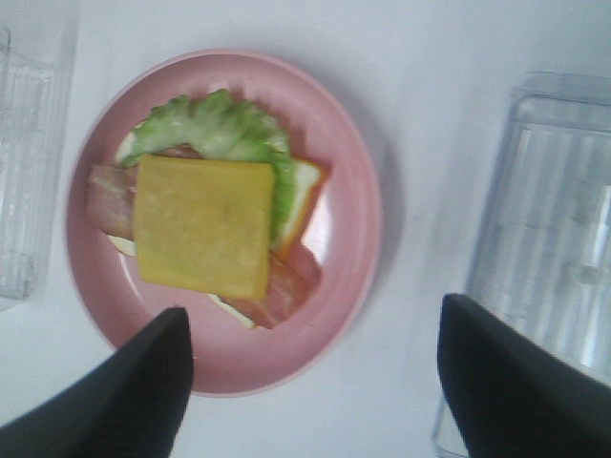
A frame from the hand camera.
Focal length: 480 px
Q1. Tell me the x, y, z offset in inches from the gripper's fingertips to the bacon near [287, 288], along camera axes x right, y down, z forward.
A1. -0.4, 0.5, 6.1

